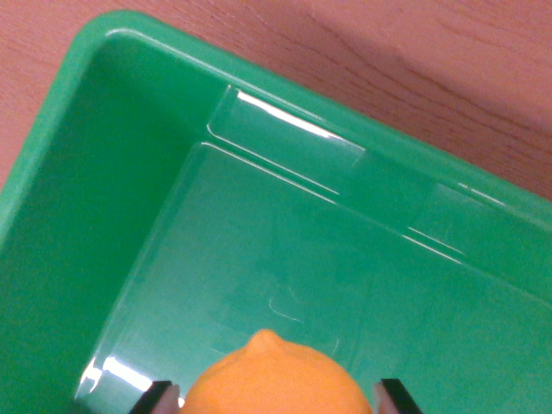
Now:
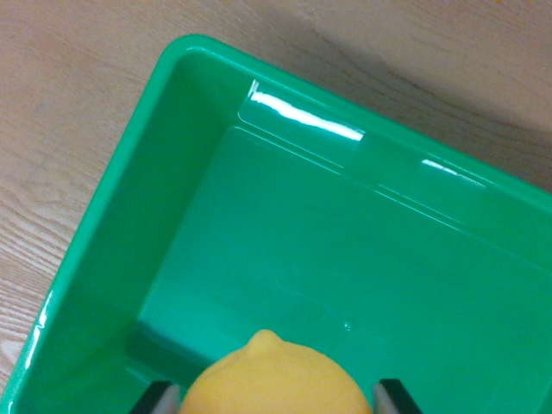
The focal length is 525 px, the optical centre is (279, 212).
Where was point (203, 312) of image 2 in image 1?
hidden
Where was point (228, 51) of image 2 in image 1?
[172, 35]
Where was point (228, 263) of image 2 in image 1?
[194, 324]
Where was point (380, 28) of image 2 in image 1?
[398, 12]
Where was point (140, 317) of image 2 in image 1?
[76, 395]
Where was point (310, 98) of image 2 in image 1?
[296, 107]
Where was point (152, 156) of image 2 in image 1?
[68, 190]
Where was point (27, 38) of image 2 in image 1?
out of view
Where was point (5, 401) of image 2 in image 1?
out of view
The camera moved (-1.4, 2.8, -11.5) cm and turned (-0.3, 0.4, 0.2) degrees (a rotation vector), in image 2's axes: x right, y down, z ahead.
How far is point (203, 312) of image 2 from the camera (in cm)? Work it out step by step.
In image 1: hidden, so can't triangulate
Depth by eye ≈ 46.3 cm
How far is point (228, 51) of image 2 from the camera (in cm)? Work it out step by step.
In image 1: (172, 35)
Lens distortion: small
With the camera's turn undone = (172, 35) rotated by (0.3, -0.4, -0.2) degrees = (167, 32)
Disparity in x = 167 - 228 = -61 px
Pixels from centre = 167 - 279 = -112 px
Depth = (focal length · move right - pixels from centre · move ahead) / disparity = (525 · (-1.4) - (-112) · (-11.5)) / (-61) = (-735 - 1288) / (-61) = -2023 / (-61) = 33.2 cm
